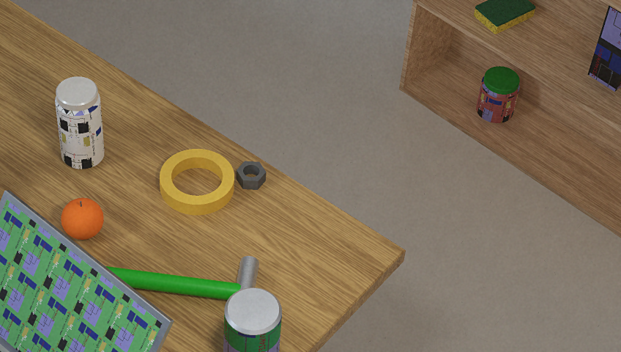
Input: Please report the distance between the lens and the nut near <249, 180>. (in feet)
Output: About 6.4 ft
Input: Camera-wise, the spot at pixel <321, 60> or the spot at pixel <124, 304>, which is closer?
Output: The spot at pixel <124, 304>
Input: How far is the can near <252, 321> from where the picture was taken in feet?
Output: About 5.4 ft
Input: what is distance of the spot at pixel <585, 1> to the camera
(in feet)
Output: About 9.1 ft
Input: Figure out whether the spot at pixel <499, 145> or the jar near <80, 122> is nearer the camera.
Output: The jar near <80, 122>
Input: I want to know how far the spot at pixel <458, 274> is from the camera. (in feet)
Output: About 9.0 ft
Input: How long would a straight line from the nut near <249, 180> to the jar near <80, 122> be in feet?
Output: About 0.9 ft
